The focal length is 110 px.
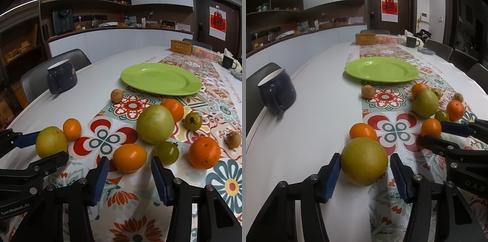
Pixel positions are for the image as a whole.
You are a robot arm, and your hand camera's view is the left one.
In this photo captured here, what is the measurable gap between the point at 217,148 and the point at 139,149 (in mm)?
91

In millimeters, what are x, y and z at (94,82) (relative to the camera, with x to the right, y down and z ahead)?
(-81, -118, 328)

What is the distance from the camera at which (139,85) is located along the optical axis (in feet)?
0.817

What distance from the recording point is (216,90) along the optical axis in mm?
248

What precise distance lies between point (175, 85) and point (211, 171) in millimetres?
221

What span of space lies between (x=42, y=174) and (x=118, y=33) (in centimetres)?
163.4

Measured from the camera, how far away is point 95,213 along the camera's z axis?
0.092 metres

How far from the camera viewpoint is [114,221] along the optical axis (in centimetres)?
8.5

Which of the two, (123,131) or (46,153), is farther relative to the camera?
(123,131)

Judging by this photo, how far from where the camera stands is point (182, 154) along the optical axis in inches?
5.17

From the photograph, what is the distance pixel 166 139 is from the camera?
12.8 centimetres

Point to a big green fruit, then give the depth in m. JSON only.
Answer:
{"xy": [155, 123], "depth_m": 0.123}

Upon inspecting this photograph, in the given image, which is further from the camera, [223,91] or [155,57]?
[155,57]

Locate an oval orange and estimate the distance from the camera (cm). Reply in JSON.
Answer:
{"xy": [129, 157], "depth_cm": 11.0}

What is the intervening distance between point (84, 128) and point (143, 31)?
6.793 ft

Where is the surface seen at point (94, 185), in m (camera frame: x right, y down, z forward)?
(-0.020, 0.047, 0.074)

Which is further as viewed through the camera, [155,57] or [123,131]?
[155,57]

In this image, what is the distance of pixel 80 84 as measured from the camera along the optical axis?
1.097 ft

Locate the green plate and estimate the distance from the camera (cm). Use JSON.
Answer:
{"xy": [161, 79], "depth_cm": 28.7}

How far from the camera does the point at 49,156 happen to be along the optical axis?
4.09 inches
